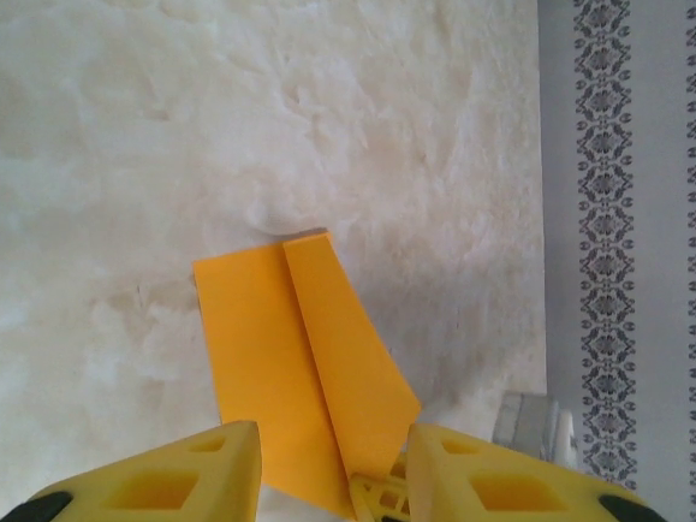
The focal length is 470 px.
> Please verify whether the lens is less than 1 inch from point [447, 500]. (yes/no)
No.
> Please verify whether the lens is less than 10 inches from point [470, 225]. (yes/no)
No.
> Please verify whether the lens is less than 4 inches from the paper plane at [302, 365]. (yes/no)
No.
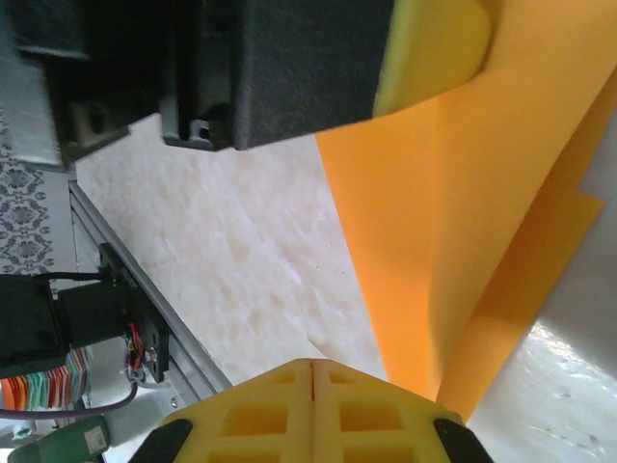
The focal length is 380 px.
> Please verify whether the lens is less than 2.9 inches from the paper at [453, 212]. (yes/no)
No.
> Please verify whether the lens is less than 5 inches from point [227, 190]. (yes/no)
No.
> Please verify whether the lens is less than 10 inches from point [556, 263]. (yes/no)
Yes.
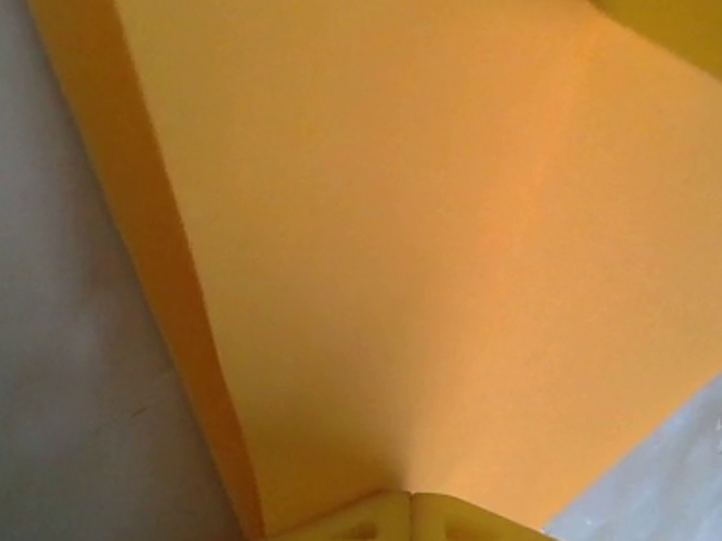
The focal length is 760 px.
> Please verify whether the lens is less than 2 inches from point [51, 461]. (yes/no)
No.
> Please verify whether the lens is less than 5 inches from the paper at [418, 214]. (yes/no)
Yes.
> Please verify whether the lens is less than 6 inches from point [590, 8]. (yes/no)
Yes.
